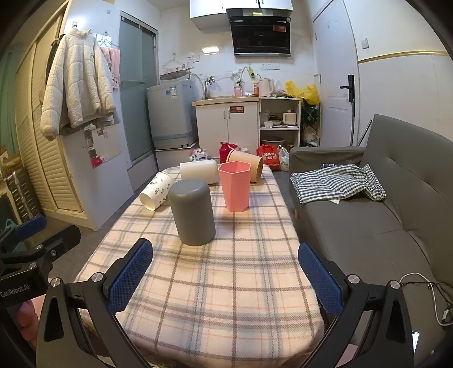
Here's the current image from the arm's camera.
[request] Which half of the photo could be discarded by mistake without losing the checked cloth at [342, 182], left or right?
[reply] left
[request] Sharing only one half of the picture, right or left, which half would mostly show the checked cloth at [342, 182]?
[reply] right
